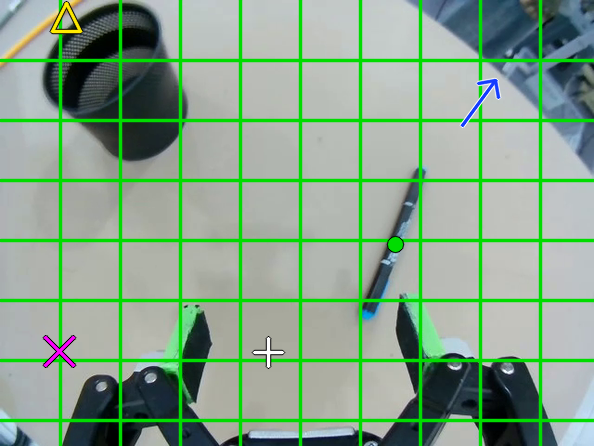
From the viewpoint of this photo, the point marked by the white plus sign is 244mm away.
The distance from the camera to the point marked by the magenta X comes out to 219mm.
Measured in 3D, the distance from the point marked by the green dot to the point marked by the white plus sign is 130mm.
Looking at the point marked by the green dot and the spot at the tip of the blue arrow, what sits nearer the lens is the point marked by the green dot.
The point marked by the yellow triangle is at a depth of 246mm.
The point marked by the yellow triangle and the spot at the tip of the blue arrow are 472mm apart.
